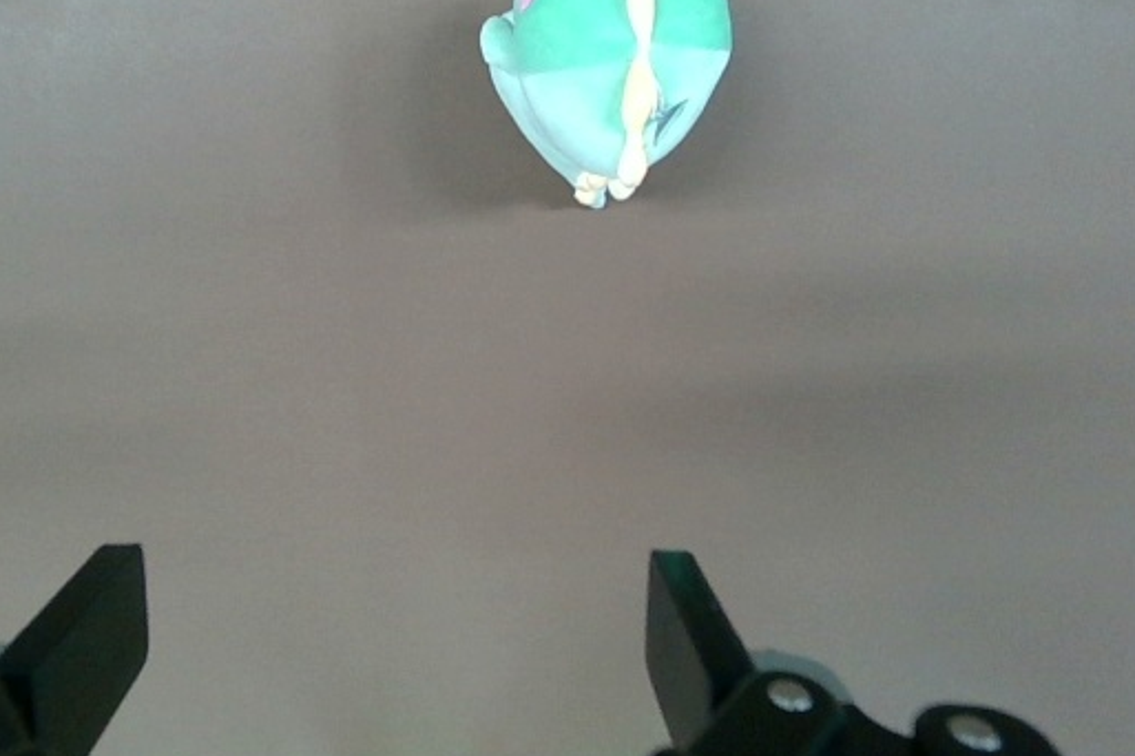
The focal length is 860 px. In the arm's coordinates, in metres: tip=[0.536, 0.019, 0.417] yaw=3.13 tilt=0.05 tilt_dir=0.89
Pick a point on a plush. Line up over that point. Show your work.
Plush: pixel (611, 47)
Where the gripper would land: (459, 250)
Gap right in the picture ~ 0.074 m
Gap up in the picture ~ 0.118 m
Picture right, in the arm's axes = (cos(yaw), sin(yaw)) = (cos(3.13), sin(3.13)) = (-1.000, 0.012)
Picture up, in the arm's axes = (-sin(yaw), cos(yaw)) = (-0.012, -1.000)
Move = gap right * picture right + gap up * picture up = 0.074 * (-1.000, 0.012) + 0.118 * (-0.012, -1.000) = (-0.075, -0.117) m
Target = tip + move = (0.536, 0.019) + (-0.075, -0.117) = (0.461, -0.098) m
Length of the move = sqrt((-0.075)**2 + (-0.117)**2) = 0.139 m
Lined up to begin with (within 0.02 m)? 0.139 >= 0.02, so no
